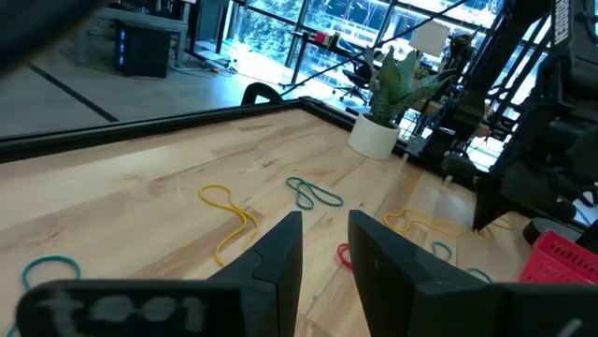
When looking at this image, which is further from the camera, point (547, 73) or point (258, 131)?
point (258, 131)

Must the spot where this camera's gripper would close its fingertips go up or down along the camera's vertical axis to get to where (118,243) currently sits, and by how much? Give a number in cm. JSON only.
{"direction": "down", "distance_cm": 4.4}

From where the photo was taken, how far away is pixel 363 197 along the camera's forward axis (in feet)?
1.60

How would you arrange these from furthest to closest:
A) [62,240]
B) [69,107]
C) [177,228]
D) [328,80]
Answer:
[328,80], [69,107], [177,228], [62,240]

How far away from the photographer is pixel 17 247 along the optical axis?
0.23 metres

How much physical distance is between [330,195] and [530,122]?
0.30 meters

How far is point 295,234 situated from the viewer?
85 millimetres

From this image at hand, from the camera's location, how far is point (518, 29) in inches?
22.10

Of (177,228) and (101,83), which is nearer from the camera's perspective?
(177,228)

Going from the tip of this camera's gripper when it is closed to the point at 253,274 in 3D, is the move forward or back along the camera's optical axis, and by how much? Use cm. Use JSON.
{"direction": "back", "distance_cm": 4.7}

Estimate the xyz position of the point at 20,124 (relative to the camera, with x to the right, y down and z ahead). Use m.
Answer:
(-1.729, -0.293, 1.843)

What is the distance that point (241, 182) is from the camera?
413mm

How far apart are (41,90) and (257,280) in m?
3.04

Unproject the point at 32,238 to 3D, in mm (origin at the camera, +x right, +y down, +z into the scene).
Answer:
(-217, 53, 241)

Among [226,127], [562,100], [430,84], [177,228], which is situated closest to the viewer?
[177,228]

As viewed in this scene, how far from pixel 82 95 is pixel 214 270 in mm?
2833

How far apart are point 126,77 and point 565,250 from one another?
3582 millimetres

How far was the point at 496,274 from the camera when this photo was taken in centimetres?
40.9

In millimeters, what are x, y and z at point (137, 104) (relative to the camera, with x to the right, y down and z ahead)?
(-1414, -583, 2604)

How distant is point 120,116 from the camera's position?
2320 mm

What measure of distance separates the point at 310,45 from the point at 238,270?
13.623ft

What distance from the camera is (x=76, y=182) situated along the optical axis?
311 millimetres

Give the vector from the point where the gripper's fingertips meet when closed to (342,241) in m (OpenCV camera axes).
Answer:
(0.040, 0.066, 0.258)

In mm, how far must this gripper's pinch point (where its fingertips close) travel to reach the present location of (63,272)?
229

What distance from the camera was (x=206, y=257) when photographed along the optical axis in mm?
281

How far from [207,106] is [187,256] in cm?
302.2

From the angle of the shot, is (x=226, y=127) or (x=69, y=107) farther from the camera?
(x=69, y=107)
